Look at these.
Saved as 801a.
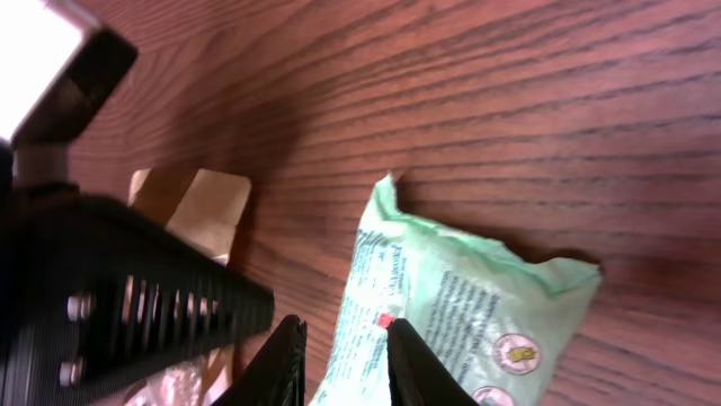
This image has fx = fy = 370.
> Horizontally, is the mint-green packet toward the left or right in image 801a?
Right
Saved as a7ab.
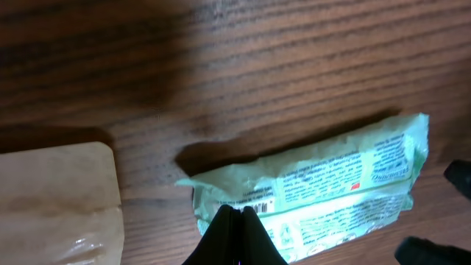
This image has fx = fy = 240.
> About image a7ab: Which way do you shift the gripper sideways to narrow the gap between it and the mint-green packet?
Right
